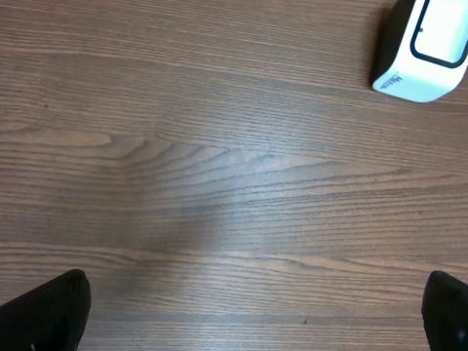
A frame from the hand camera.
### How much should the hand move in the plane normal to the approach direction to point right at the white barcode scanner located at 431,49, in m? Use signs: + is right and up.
(0.199, 0.046)

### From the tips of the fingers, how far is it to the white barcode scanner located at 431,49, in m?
0.368

